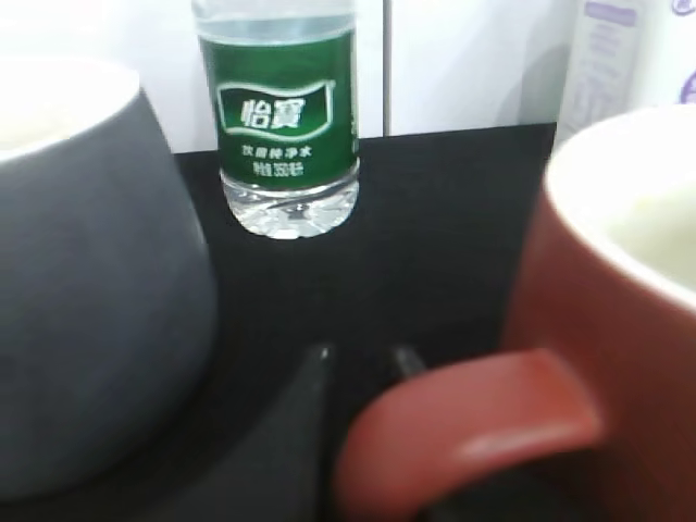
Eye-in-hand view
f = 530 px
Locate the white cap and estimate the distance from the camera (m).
I can't tell, because I don't see any white cap.
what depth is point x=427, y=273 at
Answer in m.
0.201m from the camera.
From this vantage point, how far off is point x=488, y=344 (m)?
Close to 0.169m.
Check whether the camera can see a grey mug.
Yes.
